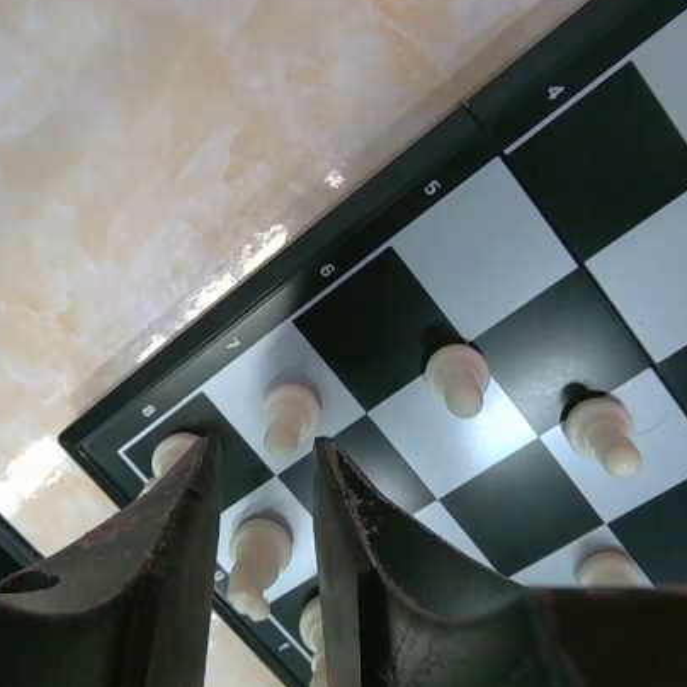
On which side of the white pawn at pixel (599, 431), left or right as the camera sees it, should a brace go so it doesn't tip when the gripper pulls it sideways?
left
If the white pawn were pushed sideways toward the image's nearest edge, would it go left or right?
right
